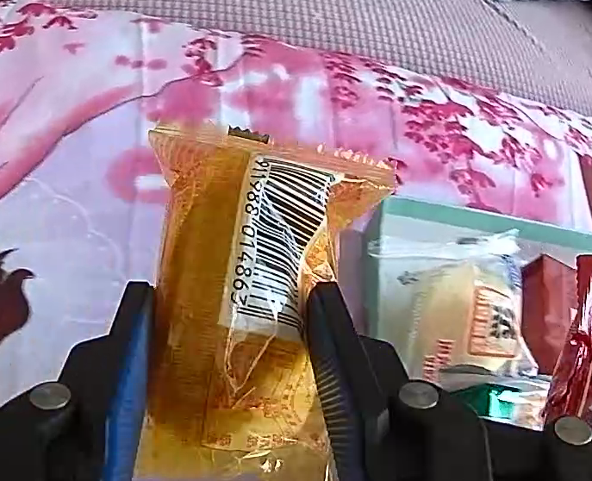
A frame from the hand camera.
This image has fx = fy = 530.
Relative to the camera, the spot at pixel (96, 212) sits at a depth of 0.251 m.
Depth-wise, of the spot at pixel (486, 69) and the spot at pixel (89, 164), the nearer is the spot at pixel (89, 164).
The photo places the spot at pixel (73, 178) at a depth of 0.257 m.
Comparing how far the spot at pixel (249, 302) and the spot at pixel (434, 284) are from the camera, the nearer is the spot at pixel (249, 302).
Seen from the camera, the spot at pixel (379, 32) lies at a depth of 0.414 m.
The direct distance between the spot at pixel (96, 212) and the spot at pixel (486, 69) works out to 0.343 m.
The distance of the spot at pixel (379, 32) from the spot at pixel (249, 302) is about 0.364 m.
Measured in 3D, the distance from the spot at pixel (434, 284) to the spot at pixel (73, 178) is 0.185 m.
